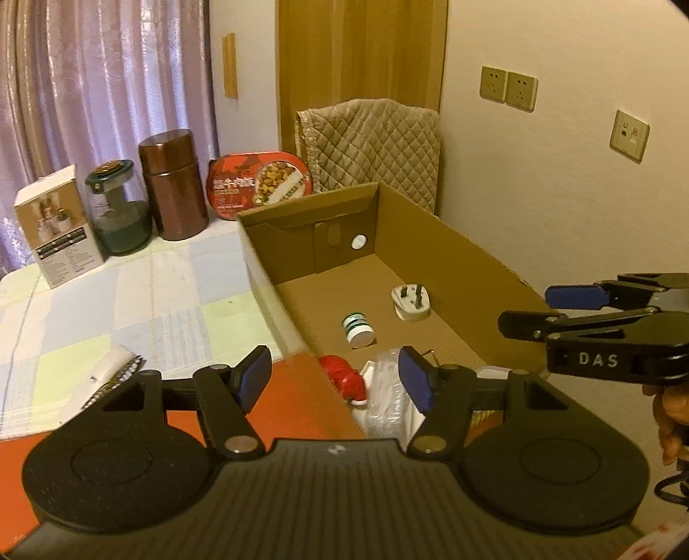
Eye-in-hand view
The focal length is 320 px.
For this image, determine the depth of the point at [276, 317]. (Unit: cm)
30.4 cm
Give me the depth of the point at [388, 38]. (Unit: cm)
64.3 cm
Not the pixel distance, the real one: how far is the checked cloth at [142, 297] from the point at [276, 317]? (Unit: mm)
286 mm
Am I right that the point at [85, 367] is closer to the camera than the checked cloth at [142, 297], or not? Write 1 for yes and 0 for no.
1
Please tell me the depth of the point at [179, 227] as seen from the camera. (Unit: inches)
21.9 in
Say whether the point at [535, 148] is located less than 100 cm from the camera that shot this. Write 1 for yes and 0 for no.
1
